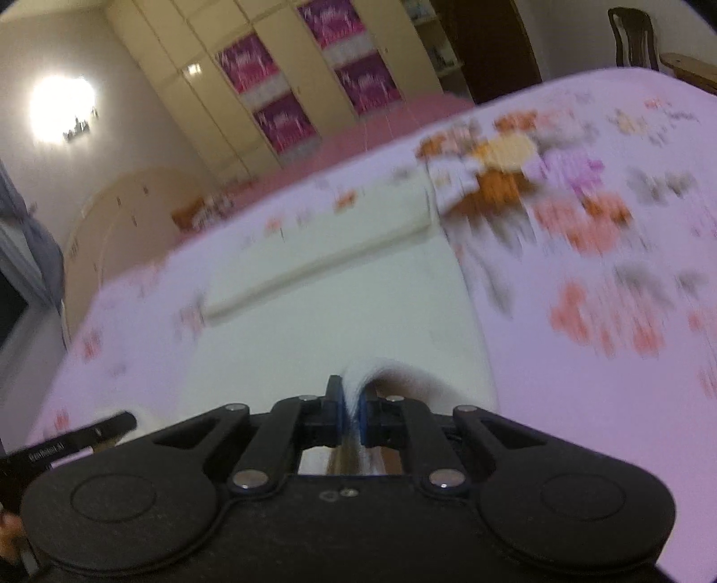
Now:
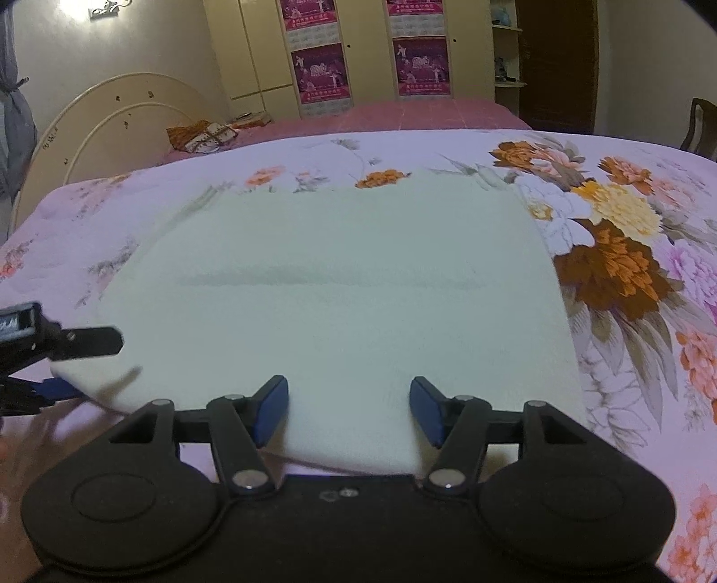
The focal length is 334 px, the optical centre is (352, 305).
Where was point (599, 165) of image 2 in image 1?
[493, 124]
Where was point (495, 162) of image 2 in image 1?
[418, 157]
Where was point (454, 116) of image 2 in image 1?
[408, 120]
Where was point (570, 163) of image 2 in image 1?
[469, 135]
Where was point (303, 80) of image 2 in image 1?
[271, 133]
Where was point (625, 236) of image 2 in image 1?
[503, 170]
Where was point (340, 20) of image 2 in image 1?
[283, 69]
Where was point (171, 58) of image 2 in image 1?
[150, 152]
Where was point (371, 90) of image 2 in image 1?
[333, 121]
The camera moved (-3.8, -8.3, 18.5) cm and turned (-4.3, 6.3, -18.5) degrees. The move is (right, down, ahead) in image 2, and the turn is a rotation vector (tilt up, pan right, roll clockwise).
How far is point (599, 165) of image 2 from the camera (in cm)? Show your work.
Same point in image 1: (493, 124)
Lens distortion: too large to triangulate
Depth by eye ≈ 33.4 cm
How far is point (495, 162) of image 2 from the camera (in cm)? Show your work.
Same point in image 1: (418, 157)
Lens distortion: too large to triangulate
Depth by eye ≈ 36.3 cm
